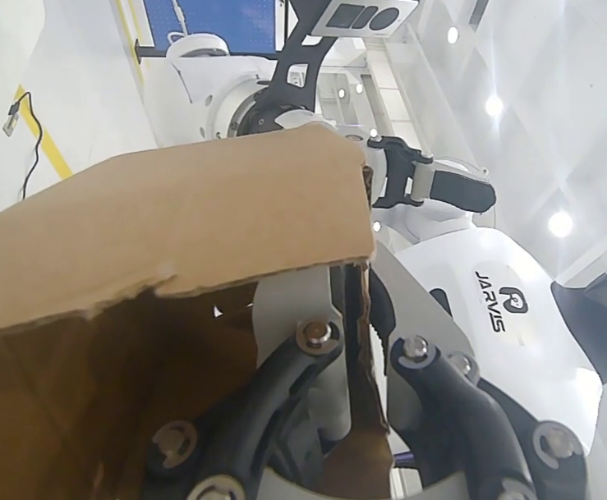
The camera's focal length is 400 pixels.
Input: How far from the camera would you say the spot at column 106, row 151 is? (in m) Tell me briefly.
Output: Around 2.46 m.
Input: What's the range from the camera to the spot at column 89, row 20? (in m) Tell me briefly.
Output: The camera is 2.27 m from the spot at column 89, row 20.
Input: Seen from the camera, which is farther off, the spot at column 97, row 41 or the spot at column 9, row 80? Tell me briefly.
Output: The spot at column 97, row 41 lies farther out.
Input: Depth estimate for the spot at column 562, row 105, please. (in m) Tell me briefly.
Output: Estimated at 4.23 m.
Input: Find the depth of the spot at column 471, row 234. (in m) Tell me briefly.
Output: Around 0.47 m.
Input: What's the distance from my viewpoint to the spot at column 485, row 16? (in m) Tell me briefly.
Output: Roughly 5.14 m.
